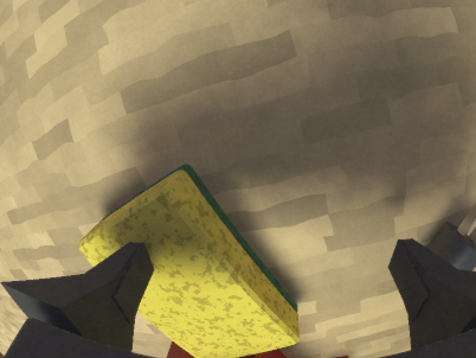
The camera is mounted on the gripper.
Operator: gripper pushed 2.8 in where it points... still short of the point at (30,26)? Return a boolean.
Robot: false
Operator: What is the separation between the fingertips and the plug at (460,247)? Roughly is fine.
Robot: 4 in
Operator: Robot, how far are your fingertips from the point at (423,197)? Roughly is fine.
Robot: 3 in
